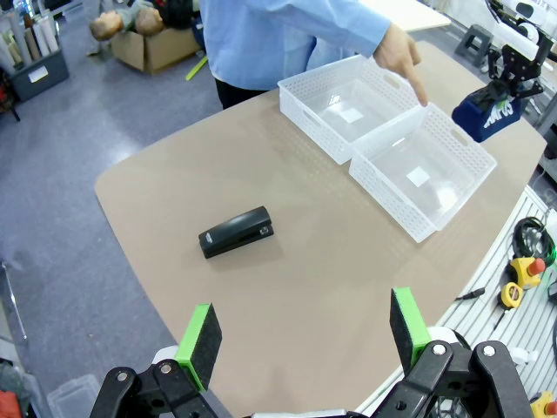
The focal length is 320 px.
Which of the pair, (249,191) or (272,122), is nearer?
(249,191)

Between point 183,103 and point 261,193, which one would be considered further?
point 183,103

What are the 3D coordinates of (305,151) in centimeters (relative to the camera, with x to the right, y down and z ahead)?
(5.0, -12.4, 62.6)

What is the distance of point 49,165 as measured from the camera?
64.82 inches

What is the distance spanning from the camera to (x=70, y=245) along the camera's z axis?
1405 millimetres

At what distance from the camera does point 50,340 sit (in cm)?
113.5

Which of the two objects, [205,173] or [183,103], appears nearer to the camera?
[205,173]

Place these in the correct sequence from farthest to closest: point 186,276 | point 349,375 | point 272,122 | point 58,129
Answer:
point 58,129, point 272,122, point 186,276, point 349,375

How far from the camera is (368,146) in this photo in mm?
591

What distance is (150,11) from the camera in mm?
1715

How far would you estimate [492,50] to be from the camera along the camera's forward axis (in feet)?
1.379

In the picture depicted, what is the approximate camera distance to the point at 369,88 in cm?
75.9

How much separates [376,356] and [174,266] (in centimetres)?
34.6

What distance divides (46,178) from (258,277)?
1.840 m

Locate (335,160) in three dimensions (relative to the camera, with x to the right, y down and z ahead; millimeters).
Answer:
(111, -106, 618)

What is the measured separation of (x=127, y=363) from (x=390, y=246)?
3.957 feet

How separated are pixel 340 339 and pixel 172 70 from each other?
2345 mm

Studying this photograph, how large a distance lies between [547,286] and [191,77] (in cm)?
240.5

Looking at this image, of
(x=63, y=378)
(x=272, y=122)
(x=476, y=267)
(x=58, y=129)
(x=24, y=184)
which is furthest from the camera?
(x=58, y=129)

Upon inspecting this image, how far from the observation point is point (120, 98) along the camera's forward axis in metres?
1.992

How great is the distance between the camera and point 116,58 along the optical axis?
2270 millimetres

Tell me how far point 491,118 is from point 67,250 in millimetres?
1790

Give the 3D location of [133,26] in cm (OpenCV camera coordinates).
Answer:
(-106.7, -136.4, 184.5)
